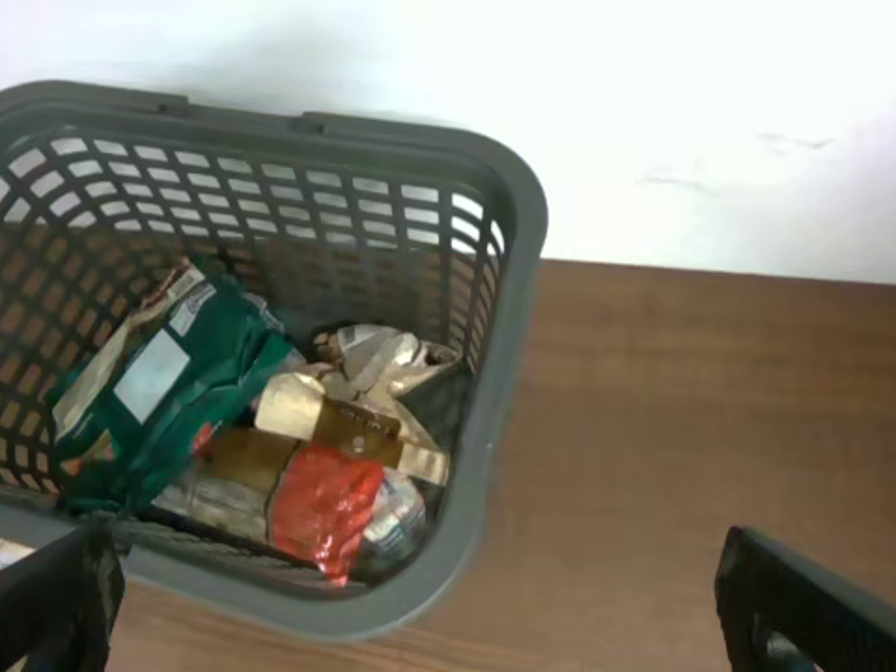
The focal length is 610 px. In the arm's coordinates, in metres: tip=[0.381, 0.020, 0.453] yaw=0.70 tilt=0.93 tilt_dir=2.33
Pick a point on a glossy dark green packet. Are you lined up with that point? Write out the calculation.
Glossy dark green packet: pixel (195, 364)
Where the gripper would land, going straight down: (461, 643)
Offset right in the image ~ -0.186 m
Offset up in the image ~ 0.174 m
Image right, in the arm's axes = (cos(yaw), sin(yaw)) = (cos(0.70), sin(0.70)) = (0.765, 0.644)
Image up, in the arm's axes = (-sin(yaw), cos(yaw)) = (-0.644, 0.765)
Move = offset right * image right + offset up * image up = -0.186 * (0.765, 0.644) + 0.174 * (-0.644, 0.765) = (-0.254, 0.013) m
Goal = tip + move = (0.381, 0.020) + (-0.254, 0.013) = (0.127, 0.033) m
Distance to move = sqrt((-0.254)**2 + 0.013**2) = 0.254 m
Lined up (within 0.02 m)? 0.254 >= 0.02, so no
